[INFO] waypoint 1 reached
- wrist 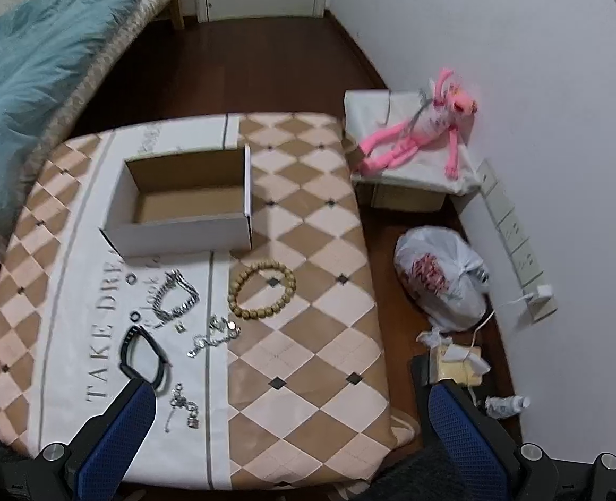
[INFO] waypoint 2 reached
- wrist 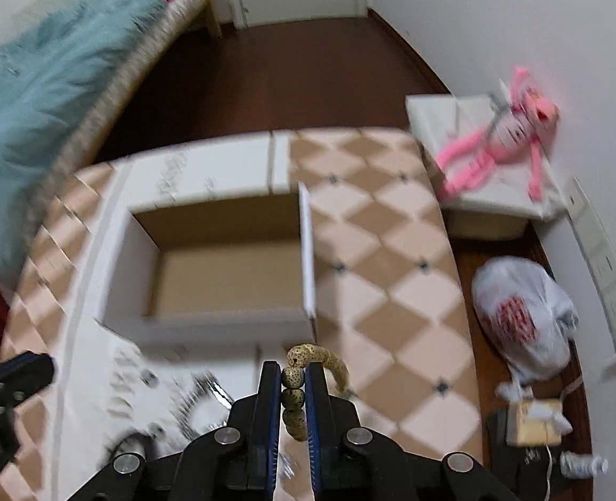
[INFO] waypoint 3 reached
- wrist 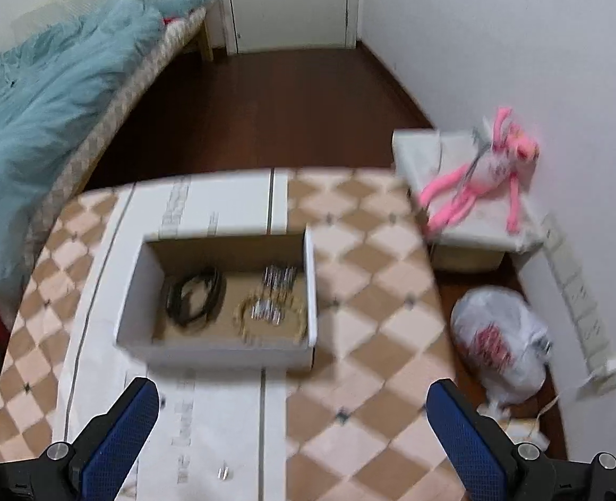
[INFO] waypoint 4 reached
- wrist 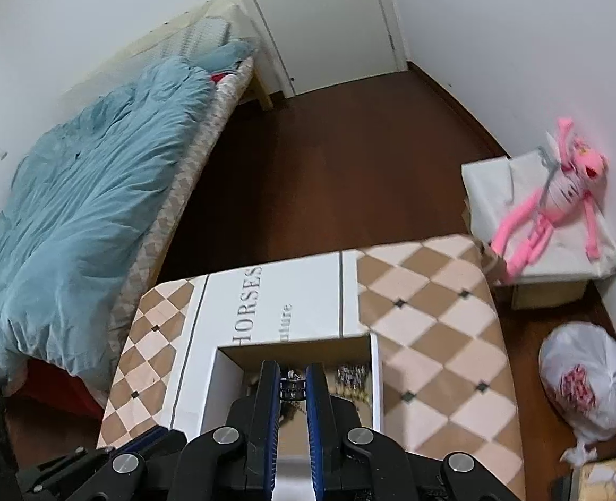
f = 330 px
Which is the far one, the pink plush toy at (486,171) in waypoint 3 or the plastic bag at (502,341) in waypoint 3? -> the pink plush toy
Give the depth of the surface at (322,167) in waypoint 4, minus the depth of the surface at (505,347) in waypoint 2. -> 34.9 in
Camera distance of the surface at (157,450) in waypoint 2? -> roughly 9.0 in
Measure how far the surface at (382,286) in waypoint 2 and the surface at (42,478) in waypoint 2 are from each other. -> roughly 16.9 in
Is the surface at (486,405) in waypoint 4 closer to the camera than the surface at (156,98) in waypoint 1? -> yes
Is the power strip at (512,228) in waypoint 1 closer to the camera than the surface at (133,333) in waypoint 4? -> no
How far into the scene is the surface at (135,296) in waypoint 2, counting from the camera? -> roughly 11.5 in
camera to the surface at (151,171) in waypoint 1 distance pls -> roughly 16.6 in
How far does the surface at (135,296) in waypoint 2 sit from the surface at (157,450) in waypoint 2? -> roughly 5.9 in
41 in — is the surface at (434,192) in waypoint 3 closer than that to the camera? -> yes
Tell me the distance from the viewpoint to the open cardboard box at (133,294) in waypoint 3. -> roughly 11.3 in
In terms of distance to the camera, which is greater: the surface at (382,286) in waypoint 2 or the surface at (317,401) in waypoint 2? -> the surface at (382,286) in waypoint 2
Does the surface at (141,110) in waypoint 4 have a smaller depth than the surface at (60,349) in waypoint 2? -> no
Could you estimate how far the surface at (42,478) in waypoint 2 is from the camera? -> roughly 7.9 in
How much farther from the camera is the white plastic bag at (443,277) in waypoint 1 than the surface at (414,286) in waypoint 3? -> 14.0 in
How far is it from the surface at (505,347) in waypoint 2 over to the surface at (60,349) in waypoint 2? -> roughly 31.2 in
